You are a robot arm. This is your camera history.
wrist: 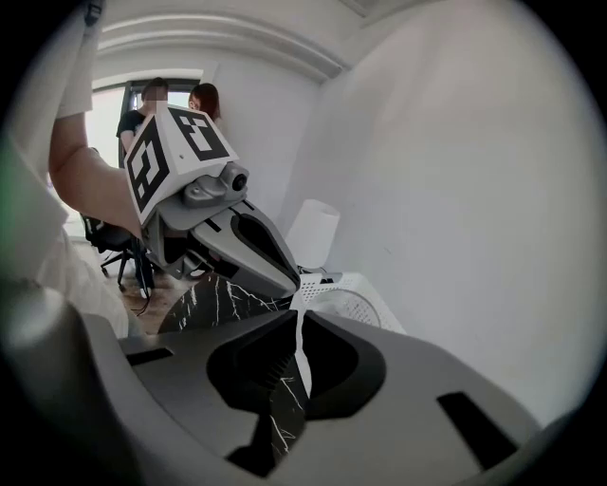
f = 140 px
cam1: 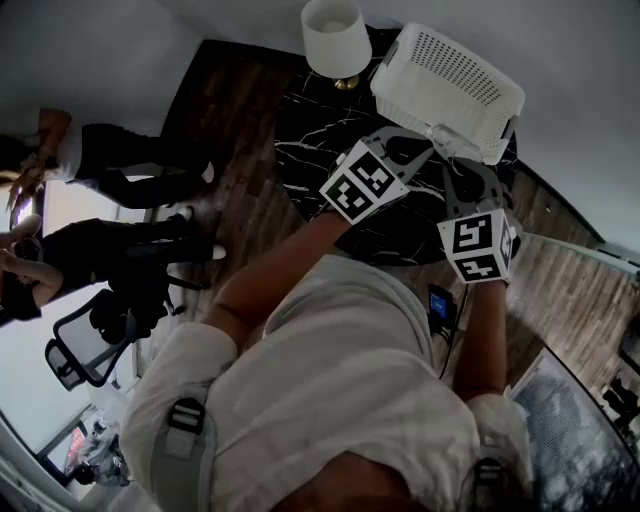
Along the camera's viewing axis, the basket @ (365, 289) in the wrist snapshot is 0.457 metres out.
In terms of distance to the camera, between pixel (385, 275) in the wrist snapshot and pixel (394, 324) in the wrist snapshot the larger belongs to pixel (385, 275) in the wrist snapshot.
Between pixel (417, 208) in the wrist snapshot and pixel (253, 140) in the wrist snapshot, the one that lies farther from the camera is pixel (253, 140) in the wrist snapshot.
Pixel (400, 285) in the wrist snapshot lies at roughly 0.472 metres from the camera.
